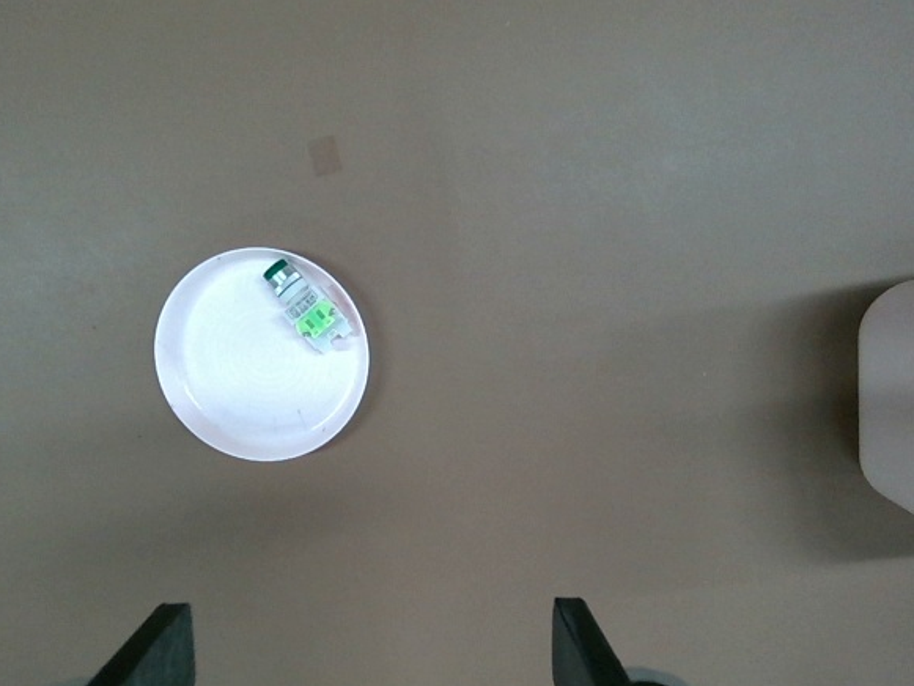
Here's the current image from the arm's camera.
left or right of the jaws: the plate at (244, 383)
(A) right (B) left
Answer: B
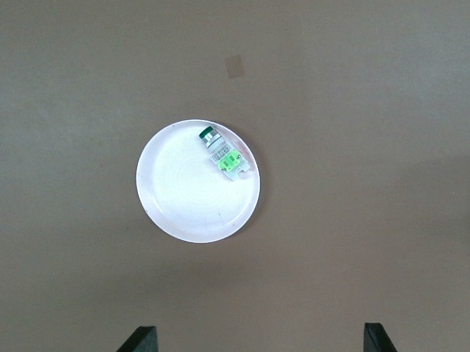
left or right of the jaws: the plate at (187, 195)
(A) left (B) right
Answer: A
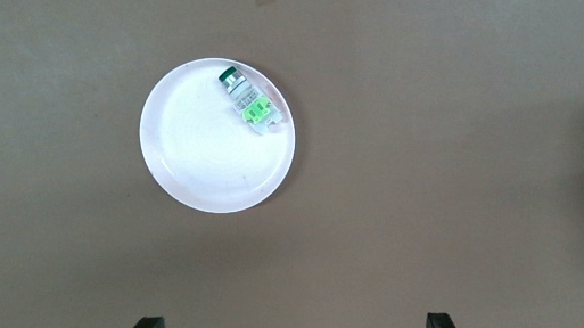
left or right of the jaws: the plate at (205, 157)
(A) left (B) right
Answer: A
